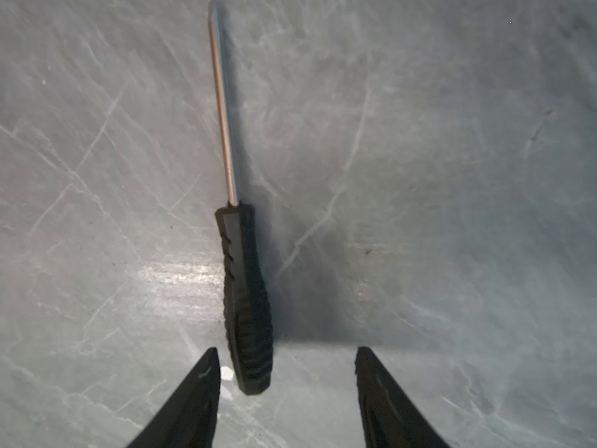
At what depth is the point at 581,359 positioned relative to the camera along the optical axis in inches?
4.96

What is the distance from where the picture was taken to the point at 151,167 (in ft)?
0.34

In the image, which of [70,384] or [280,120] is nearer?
[280,120]

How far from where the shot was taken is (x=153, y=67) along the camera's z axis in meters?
0.10

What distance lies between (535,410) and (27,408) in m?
0.26

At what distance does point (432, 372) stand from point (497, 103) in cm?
11.6

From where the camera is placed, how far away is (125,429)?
129mm

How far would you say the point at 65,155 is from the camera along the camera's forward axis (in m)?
0.10

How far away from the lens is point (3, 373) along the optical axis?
12.1 cm

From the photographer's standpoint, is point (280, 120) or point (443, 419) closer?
point (280, 120)

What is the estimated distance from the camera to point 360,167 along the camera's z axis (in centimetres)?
10.7

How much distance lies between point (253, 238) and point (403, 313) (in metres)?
0.08

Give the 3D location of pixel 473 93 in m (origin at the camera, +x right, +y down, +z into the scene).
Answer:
(0.070, -0.049, 0.102)

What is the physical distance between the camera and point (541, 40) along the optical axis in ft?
0.32

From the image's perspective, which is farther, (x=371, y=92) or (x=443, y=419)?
(x=443, y=419)

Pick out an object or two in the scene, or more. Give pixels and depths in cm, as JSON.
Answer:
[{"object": "screwdriver", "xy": [246, 295], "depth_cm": 10.0}]

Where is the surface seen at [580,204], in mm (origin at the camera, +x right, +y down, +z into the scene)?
(120, -8, 112)
